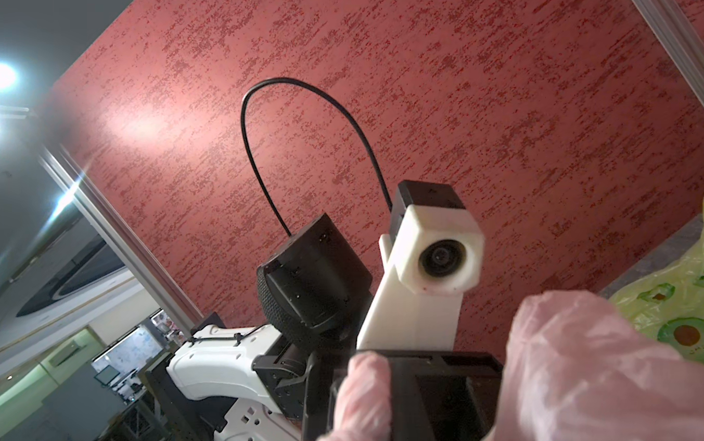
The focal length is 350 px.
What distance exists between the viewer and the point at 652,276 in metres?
0.461

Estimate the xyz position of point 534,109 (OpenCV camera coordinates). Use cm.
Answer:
(33.8, -19.1, 60.6)

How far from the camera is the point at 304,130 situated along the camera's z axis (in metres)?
0.665

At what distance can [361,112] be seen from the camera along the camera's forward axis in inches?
25.39

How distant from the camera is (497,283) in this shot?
68.1 centimetres

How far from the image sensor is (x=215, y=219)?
72.3 centimetres

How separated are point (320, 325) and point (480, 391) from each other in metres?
0.110

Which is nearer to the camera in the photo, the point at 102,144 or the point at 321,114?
the point at 321,114

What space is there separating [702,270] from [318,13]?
68.1cm

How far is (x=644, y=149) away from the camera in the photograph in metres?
0.597

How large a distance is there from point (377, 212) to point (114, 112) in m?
0.538

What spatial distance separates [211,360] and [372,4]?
0.569 metres

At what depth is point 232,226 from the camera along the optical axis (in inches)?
28.42

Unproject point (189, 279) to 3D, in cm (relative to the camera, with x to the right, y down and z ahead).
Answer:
(-32.6, 10.6, 75.6)

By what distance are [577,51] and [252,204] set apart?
665 millimetres

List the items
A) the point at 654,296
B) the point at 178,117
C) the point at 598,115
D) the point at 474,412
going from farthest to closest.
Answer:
1. the point at 178,117
2. the point at 598,115
3. the point at 654,296
4. the point at 474,412

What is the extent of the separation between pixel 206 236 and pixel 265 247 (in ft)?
0.396

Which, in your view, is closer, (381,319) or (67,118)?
(381,319)

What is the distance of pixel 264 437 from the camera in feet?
1.373

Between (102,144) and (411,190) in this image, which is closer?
(411,190)

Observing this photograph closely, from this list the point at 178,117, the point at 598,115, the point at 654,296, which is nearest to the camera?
the point at 654,296

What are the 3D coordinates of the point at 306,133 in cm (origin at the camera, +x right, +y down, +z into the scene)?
(-8.5, -15.6, 66.5)

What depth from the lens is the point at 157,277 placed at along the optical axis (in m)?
0.742
